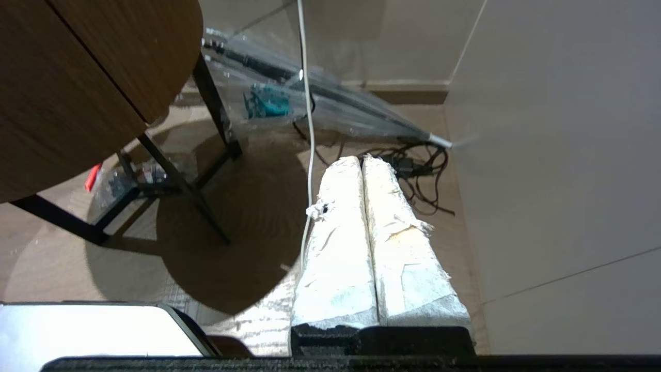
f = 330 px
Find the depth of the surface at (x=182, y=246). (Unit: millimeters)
About 720mm.
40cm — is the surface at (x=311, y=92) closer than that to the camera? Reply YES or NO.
NO
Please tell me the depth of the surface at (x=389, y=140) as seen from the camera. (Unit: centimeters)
The camera is 80.6cm from the surface at (x=389, y=140).
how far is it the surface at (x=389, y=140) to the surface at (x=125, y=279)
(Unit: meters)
The distance is about 0.661m.
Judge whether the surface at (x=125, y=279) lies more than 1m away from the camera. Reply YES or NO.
NO
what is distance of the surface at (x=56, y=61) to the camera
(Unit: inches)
9.0in or so.
